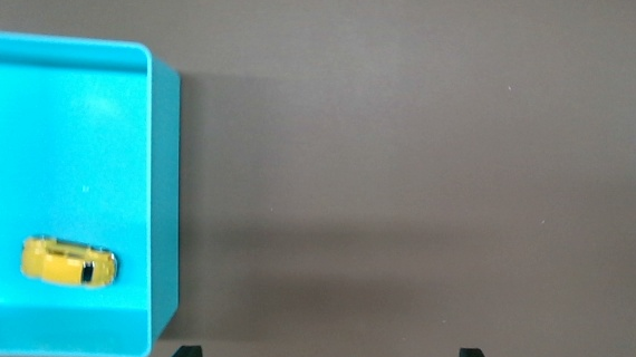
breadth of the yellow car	5 centimeters
